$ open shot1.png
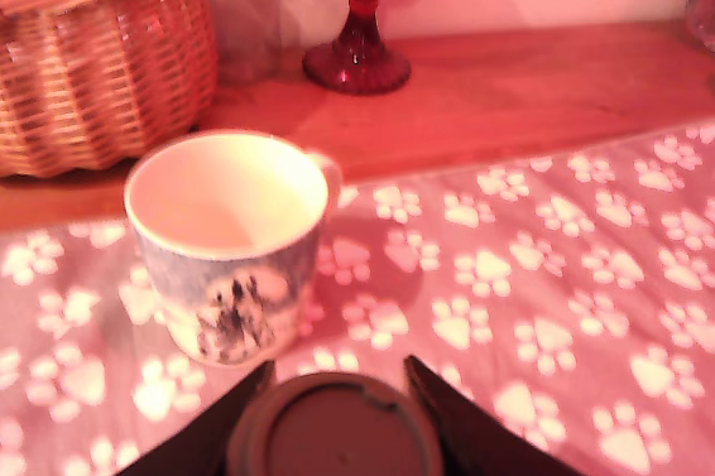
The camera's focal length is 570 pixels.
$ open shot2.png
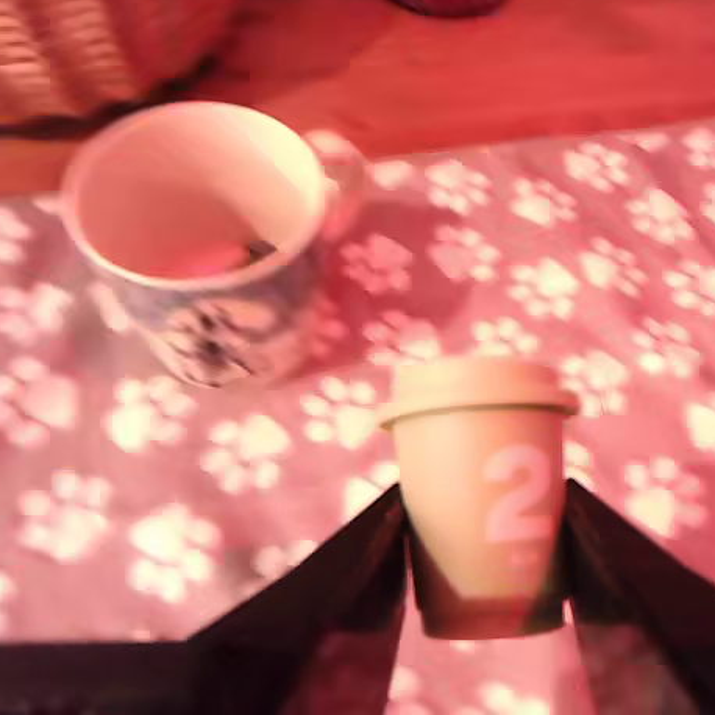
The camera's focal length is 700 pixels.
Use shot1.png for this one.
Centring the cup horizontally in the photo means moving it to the right.
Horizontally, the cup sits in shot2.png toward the right.
